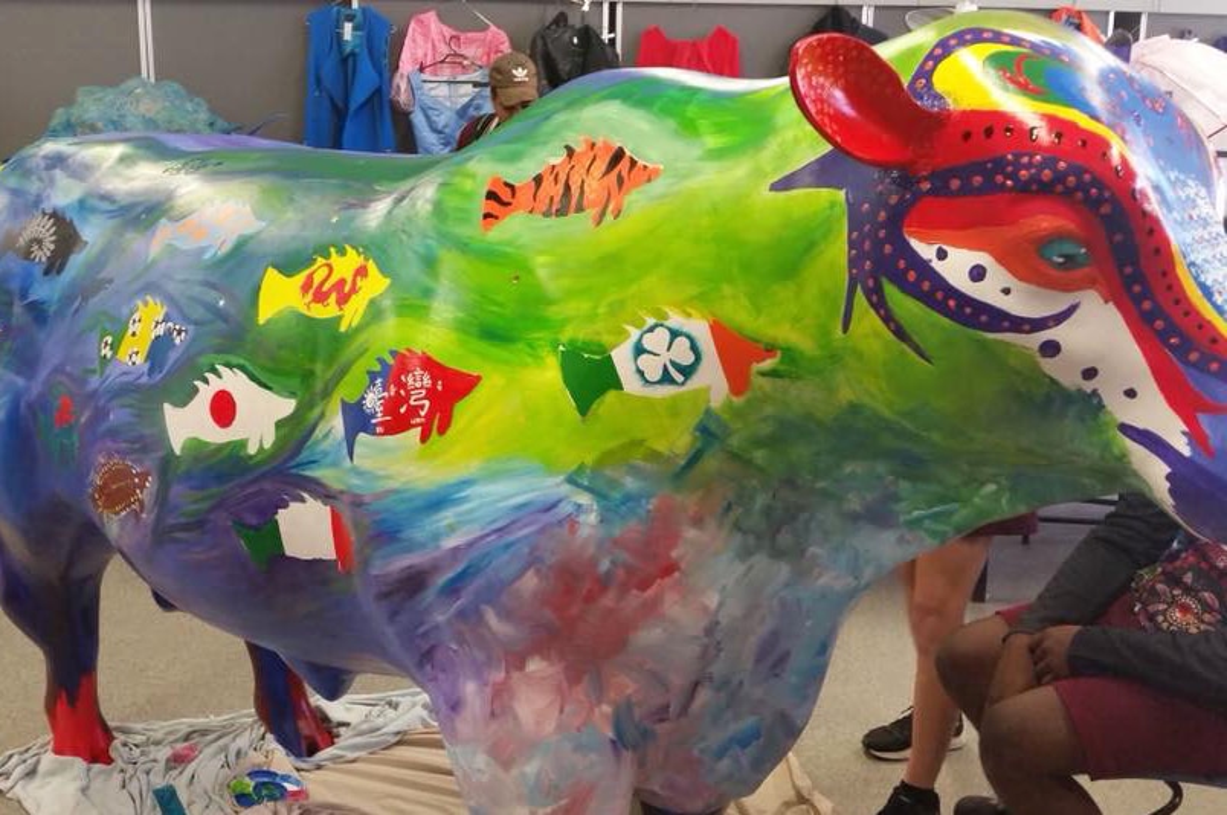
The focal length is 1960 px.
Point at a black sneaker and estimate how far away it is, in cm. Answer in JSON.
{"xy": [901, 739], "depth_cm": 444.2}
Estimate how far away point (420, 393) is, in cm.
231.4
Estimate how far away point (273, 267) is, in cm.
248.8
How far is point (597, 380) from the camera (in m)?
2.22
